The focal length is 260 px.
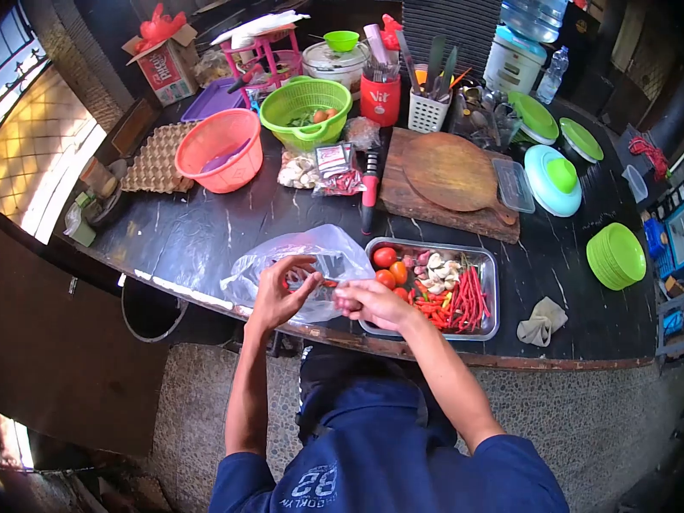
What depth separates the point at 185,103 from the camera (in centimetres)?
101.6

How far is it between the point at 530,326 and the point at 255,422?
0.600 m

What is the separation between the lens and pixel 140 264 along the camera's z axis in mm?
613

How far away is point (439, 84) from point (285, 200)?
1.684 ft

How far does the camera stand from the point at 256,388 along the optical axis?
0.375 metres

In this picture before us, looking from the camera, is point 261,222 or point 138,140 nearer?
point 261,222

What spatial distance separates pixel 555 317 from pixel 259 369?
0.674 metres

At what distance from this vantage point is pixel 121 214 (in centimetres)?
69.7

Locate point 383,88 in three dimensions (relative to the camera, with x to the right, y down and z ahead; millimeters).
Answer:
(117, -464, 611)

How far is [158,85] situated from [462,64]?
4.191ft

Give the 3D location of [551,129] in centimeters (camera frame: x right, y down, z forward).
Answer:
(73.3, -43.6, 61.1)

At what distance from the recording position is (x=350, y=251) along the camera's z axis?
47.4 centimetres

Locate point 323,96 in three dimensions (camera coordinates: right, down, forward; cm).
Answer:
(-5.5, -50.3, 71.6)

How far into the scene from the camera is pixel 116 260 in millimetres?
625

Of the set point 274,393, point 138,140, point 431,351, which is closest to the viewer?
point 431,351

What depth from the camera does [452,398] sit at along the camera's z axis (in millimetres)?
369

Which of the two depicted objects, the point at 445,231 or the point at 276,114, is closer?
the point at 445,231

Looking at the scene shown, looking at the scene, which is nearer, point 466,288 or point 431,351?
point 431,351

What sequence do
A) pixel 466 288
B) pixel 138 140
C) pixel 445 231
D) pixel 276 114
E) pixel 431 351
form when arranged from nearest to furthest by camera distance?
pixel 431 351
pixel 466 288
pixel 445 231
pixel 276 114
pixel 138 140

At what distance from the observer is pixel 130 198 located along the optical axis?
71.6 cm

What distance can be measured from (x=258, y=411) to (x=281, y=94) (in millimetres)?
817

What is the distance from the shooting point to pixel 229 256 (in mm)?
599

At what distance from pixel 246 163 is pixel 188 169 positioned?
21.0cm
